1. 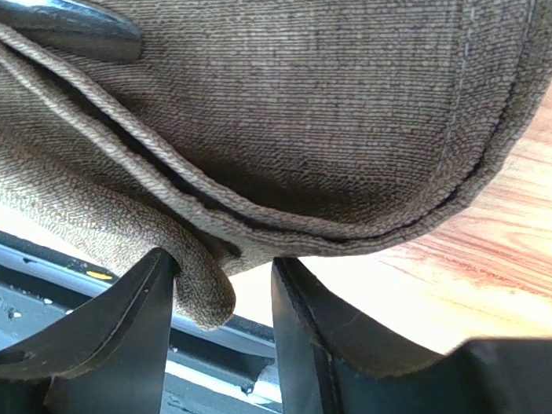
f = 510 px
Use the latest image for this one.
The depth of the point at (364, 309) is 16.9 centimetres.
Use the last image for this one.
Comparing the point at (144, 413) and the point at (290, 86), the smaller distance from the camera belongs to the point at (144, 413).
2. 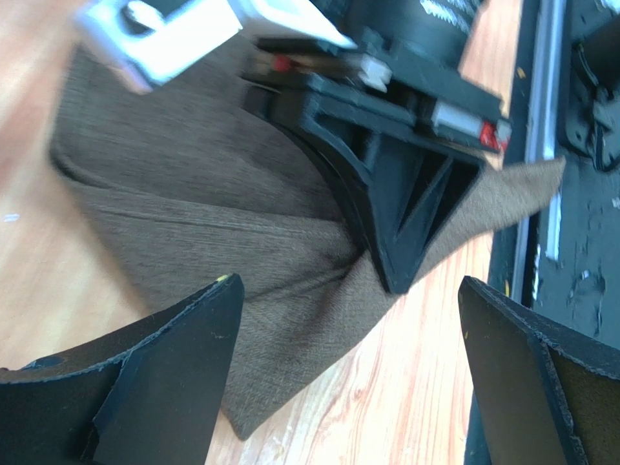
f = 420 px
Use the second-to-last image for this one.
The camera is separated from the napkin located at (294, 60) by 11.3 centimetres.
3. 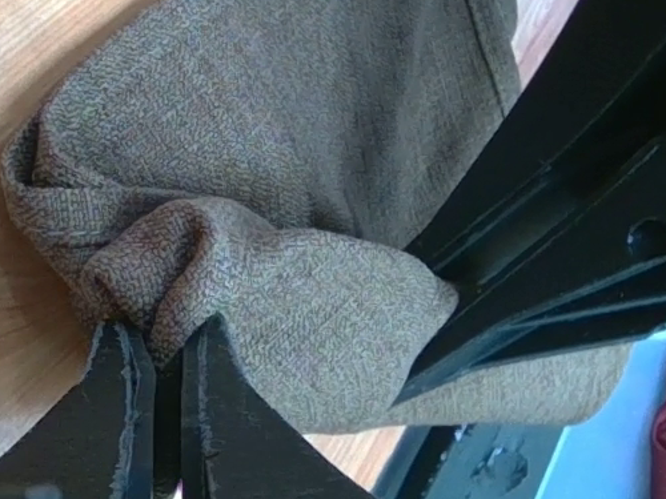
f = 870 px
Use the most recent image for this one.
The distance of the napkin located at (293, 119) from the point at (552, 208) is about 6.4 centimetres.
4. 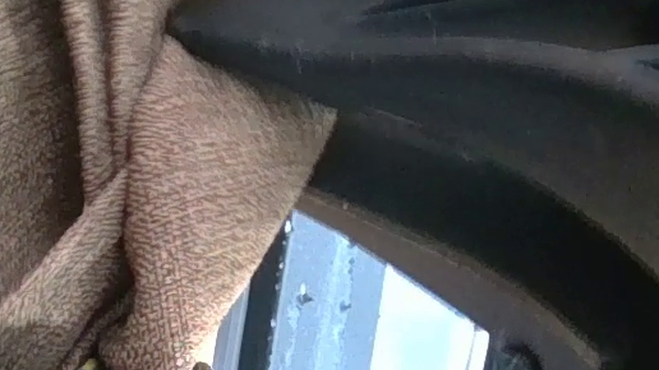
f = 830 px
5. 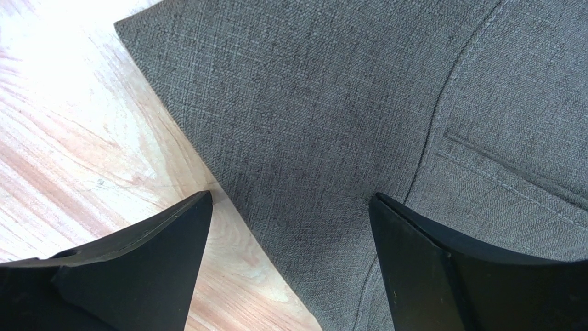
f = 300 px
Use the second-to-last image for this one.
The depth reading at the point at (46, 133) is 13.4 centimetres.
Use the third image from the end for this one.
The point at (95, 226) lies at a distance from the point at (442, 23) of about 15.3 centimetres.
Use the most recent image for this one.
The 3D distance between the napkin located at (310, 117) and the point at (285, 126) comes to 1.2 centimetres.
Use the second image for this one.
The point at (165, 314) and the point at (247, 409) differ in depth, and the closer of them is the point at (165, 314).
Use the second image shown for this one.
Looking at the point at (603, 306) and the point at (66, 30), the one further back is the point at (603, 306).
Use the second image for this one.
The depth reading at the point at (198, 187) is 22.0 centimetres.
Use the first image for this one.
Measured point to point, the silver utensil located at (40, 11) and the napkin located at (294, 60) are 6.2 centimetres apart.
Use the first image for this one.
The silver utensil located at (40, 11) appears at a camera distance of 11.5 centimetres.
